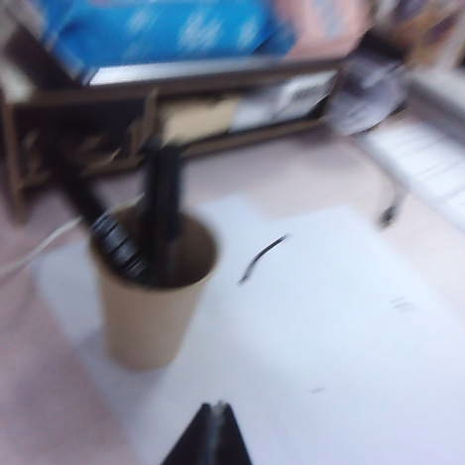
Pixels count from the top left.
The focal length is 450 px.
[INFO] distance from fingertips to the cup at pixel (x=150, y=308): 16.2 cm
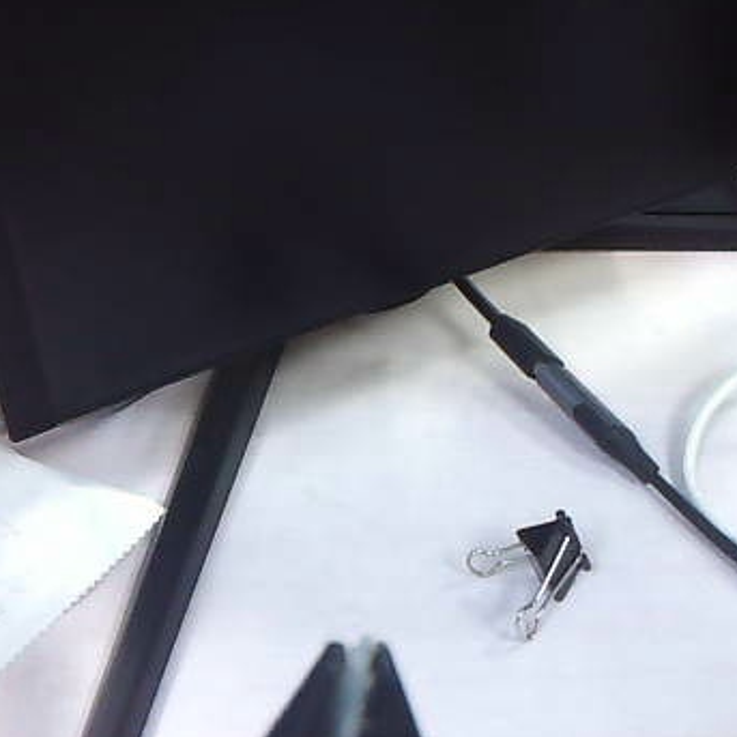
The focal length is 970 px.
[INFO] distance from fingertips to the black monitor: 23.5 cm
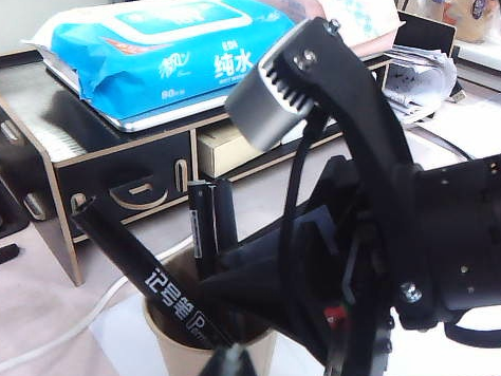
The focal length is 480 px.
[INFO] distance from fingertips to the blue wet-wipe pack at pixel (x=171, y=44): 30.1 cm
